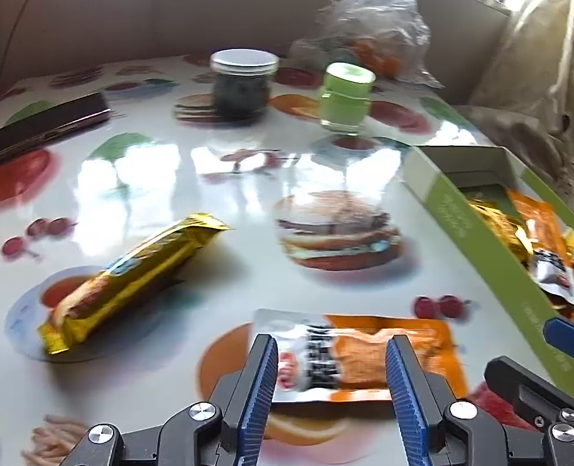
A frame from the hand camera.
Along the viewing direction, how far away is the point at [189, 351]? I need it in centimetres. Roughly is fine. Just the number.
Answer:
17
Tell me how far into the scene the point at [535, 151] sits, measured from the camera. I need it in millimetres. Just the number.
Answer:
582
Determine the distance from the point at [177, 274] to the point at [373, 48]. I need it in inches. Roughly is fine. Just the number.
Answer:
18
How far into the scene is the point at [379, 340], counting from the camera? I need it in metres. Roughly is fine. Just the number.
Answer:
0.18
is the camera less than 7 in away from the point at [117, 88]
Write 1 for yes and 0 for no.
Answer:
0
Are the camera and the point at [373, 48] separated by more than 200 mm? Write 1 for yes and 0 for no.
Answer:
1
